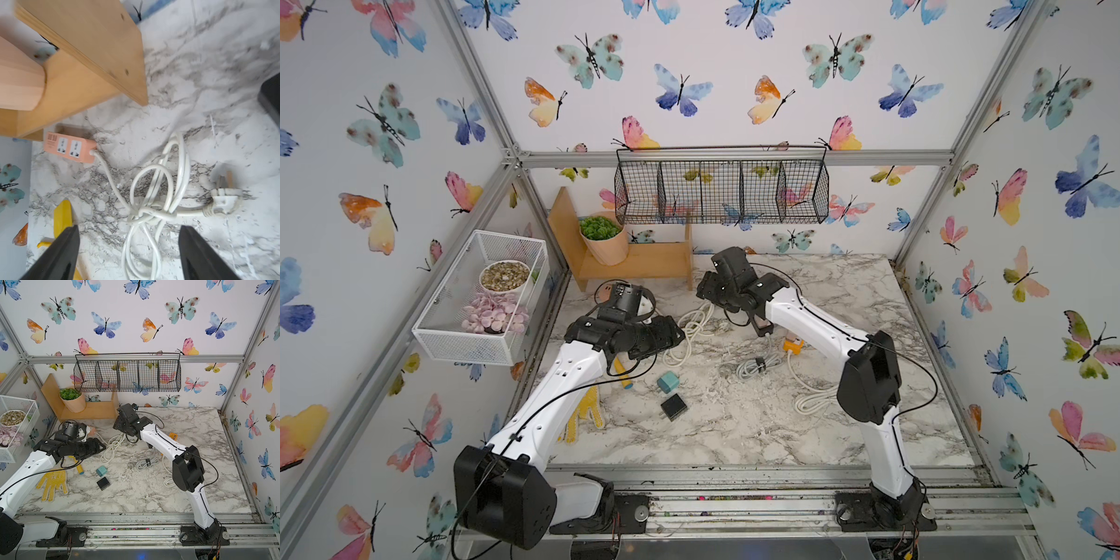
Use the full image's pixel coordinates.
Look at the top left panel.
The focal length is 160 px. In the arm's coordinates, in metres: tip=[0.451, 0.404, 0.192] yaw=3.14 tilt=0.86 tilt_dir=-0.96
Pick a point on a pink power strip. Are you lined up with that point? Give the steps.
Pink power strip: pixel (70, 147)
Going straight down, the gripper lands at: (193, 204)
Gap right in the picture ≈ -0.240 m
Gap up in the picture ≈ 0.099 m
Picture right, in the arm's axes = (cos(yaw), sin(yaw)) = (cos(3.14), sin(3.14)) = (-1.000, 0.002)
Picture up, in the arm's axes = (-sin(yaw), cos(yaw)) = (-0.002, -1.000)
Move = gap right × picture right + gap up × picture up = -0.240 × (-1.000, 0.002) + 0.099 × (-0.002, -1.000) = (0.240, -0.099) m
Target = tip + move = (0.451, 0.404) + (0.240, -0.099) = (0.691, 0.305) m
Distance to move = √(0.240² + (-0.099)²) = 0.260 m
Lined up (within 0.02 m)? 0.260 ≥ 0.02, so no
